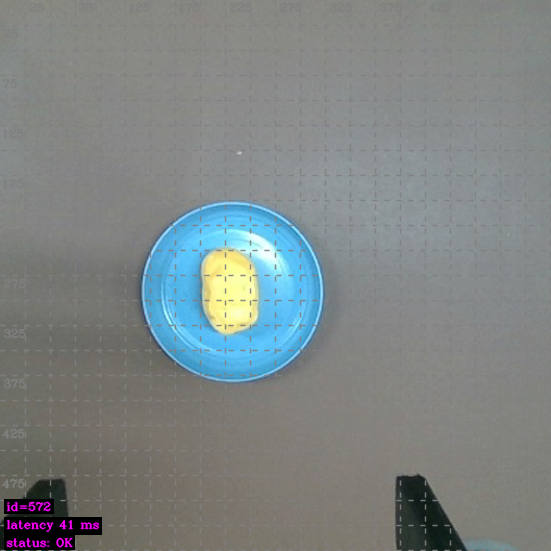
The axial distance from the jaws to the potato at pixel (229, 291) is 0.42m.
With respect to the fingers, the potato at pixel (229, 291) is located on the left.
